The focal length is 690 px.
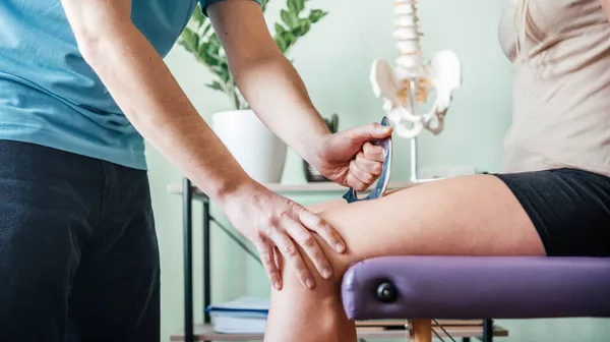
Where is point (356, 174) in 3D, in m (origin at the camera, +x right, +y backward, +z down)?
(0.07, -0.89, 0.00)

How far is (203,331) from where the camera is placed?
1782mm

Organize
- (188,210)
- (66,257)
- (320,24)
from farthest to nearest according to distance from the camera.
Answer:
(320,24), (188,210), (66,257)

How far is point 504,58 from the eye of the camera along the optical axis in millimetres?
2033

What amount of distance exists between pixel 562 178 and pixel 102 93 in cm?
61

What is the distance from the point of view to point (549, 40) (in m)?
1.09

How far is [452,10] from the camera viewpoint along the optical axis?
2.06m

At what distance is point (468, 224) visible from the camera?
789 millimetres

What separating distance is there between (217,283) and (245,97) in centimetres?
112

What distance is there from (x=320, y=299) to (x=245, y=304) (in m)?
1.04

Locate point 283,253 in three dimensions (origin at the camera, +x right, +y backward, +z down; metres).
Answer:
(-0.02, -0.73, 0.09)

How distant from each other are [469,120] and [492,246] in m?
1.31

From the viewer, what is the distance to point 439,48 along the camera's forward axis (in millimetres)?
2053

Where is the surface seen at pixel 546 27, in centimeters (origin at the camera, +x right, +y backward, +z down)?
(38, -108, -22)

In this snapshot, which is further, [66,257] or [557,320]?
[557,320]

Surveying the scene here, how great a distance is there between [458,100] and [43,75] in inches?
55.3

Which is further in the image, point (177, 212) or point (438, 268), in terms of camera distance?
point (177, 212)

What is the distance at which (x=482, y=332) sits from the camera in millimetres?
1680

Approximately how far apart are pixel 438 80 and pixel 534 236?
3.57ft

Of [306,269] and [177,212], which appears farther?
[177,212]

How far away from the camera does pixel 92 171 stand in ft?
3.02

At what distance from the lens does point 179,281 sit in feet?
6.86

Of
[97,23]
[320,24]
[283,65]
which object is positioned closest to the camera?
[97,23]
